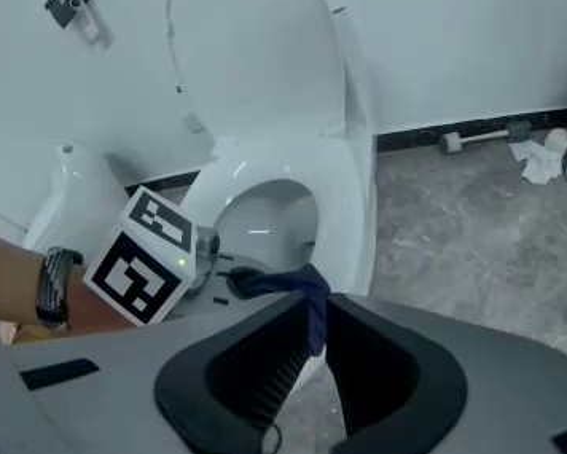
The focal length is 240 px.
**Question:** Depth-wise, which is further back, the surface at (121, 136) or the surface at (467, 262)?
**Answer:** surface at (121, 136)

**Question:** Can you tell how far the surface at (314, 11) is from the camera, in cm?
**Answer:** 29.4

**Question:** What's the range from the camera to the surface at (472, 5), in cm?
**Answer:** 35.2

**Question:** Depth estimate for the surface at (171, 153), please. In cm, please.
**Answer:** 115.7

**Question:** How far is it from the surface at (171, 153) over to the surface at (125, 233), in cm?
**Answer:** 117.3

